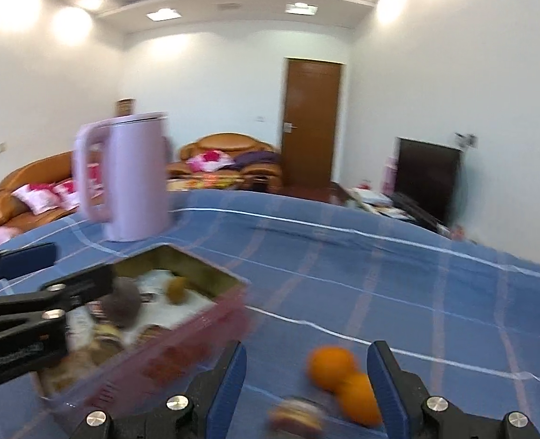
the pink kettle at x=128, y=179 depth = 0.44 metres
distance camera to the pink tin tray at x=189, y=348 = 0.20 metres
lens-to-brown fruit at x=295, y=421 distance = 0.13 metres
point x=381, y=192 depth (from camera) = 2.40 metres
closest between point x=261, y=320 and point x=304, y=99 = point x=261, y=320
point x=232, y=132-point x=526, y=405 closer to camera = point x=526, y=405
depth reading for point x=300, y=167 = 4.46 metres
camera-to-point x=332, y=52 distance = 3.93 metres
